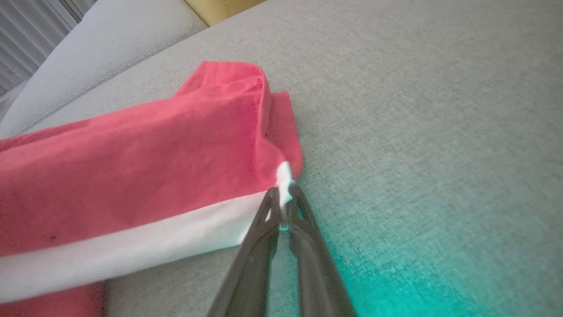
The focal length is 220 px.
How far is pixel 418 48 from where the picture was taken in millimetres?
142

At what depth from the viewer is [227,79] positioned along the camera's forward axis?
5.69 inches

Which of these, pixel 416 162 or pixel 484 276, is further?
pixel 416 162

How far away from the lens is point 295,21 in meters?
0.211

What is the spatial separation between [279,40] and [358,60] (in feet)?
0.274

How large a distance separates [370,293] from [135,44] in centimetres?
59.7

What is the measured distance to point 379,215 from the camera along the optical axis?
93mm

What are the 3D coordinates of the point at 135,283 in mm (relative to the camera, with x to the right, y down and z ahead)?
(-72, 53, 105)

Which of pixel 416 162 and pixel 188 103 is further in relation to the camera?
pixel 188 103

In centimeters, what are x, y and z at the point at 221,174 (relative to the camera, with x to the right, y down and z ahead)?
(-3.2, -0.1, 11.6)

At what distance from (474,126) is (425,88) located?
0.111 feet

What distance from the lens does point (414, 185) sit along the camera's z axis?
9.6 centimetres

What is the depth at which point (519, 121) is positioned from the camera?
0.099 m

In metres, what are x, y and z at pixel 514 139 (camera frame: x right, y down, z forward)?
(0.108, -0.017, 0.096)

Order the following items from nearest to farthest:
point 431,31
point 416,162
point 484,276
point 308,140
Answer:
point 484,276 < point 416,162 < point 308,140 < point 431,31

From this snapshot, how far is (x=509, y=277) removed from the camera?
0.073m

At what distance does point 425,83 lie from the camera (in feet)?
0.406

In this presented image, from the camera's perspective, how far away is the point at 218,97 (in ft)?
0.428

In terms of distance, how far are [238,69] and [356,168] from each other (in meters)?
0.101

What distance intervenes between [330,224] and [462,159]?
6.7 cm

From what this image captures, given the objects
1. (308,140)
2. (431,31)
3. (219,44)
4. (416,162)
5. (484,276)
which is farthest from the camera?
(219,44)

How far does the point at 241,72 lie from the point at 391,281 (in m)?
0.142
